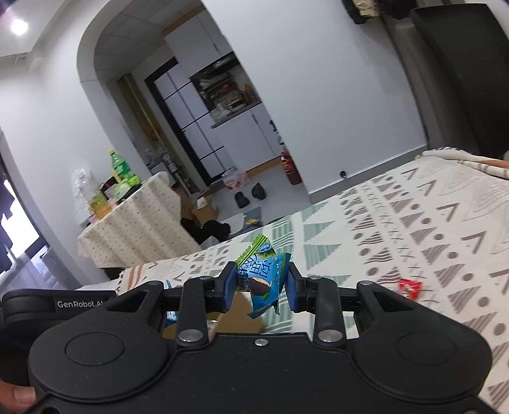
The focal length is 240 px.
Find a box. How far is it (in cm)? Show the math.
Pixel: (209, 211)
Opposite edges: (195, 216), (215, 206)
Size in pixels = √((215 − 195)² + (216 − 206)²) = 22 px
Physical size ≈ 21.2 cm
Depth = focal length × physical size / size in pixels = 240 × 21.2 / 22 = 231.3 cm
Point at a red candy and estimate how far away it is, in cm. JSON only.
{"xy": [409, 288], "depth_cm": 25.5}
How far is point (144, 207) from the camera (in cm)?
93.8
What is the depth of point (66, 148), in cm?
144.3
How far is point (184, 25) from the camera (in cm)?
210.8
